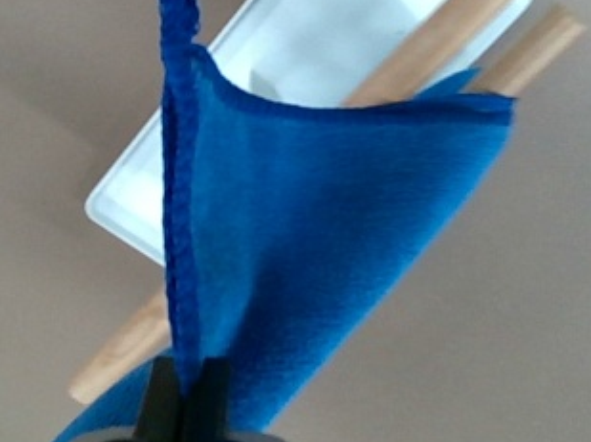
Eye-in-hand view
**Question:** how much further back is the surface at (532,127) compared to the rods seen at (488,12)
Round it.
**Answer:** The surface at (532,127) is farther by 18cm.

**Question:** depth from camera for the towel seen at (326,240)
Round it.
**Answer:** Roughly 18cm from the viewpoint.

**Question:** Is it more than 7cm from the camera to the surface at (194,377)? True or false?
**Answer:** True

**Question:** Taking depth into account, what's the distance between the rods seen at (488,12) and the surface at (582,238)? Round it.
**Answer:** 25cm or so.

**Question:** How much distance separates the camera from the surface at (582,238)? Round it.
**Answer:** Close to 44cm.

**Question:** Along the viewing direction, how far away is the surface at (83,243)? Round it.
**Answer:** The surface at (83,243) sits about 43cm away.

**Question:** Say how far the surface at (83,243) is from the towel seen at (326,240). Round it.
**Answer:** ~28cm

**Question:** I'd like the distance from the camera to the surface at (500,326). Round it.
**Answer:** Approximately 47cm.

